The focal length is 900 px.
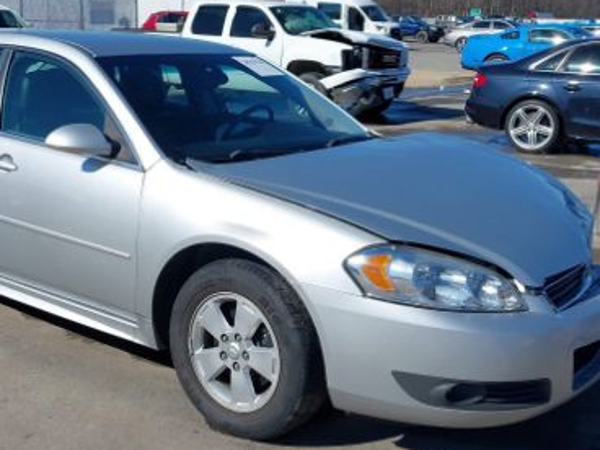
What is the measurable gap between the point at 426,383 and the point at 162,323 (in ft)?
4.04

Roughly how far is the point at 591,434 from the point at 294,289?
141cm

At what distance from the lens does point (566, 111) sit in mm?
11067

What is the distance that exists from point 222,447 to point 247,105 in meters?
1.80

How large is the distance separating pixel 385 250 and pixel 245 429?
3.01 feet

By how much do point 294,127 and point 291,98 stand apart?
1.13ft

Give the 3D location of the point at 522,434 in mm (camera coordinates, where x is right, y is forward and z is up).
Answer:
(895, 3781, -846)

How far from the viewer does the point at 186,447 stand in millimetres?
3524

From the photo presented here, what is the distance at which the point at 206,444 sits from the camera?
3.56 metres

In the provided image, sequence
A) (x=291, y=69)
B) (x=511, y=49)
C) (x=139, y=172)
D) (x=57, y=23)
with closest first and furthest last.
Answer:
(x=139, y=172)
(x=291, y=69)
(x=511, y=49)
(x=57, y=23)

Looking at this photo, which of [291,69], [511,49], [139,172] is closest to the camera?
[139,172]

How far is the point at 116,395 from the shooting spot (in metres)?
3.94

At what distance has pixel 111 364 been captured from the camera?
428cm

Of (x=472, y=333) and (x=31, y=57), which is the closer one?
(x=472, y=333)

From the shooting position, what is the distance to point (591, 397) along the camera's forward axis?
4.15 m

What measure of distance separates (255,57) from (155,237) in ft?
5.52

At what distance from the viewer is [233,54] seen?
490 centimetres

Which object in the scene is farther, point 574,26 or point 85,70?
point 574,26

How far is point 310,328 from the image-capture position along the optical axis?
11.0ft

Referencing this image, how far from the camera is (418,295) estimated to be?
10.5ft

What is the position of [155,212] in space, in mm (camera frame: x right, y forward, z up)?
(-599, 3702, 50)

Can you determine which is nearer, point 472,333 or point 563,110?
point 472,333

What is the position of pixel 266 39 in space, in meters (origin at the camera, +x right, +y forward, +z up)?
(-0.55, 14.60, 3.02)
